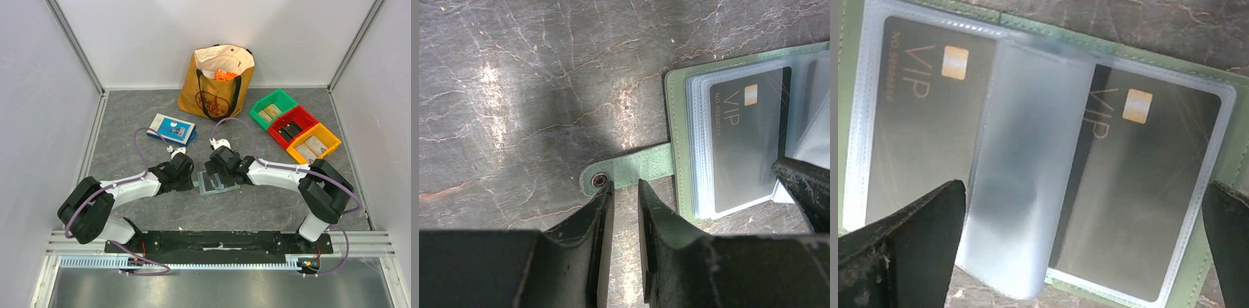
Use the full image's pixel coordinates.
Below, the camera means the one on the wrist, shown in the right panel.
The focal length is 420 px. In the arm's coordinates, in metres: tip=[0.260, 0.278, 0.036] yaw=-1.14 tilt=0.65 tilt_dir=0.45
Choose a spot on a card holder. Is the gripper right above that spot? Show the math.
Card holder: at (1239, 151)
Where the gripper would land: (1083, 172)
Offset right in the picture ≈ 0.063 m
Offset up in the picture ≈ 0.008 m
Picture right, in the arm's axes = (cos(yaw), sin(yaw)) = (cos(-1.14), sin(-1.14)) = (0.418, -0.909)
Picture up, in the arm's axes = (-sin(yaw), cos(yaw)) = (0.909, 0.418)
Move = offset right · picture right + offset up · picture up = 0.063 · (0.418, -0.909) + 0.008 · (0.909, 0.418) = (0.034, -0.054) m
New position = tip + move = (0.260, 0.278) + (0.034, -0.054) = (0.294, 0.224) m
Length of the move = √(0.034² + (-0.054)²) = 0.064 m
Lined up (within 0.02 m)? 0.064 ≥ 0.02, so no
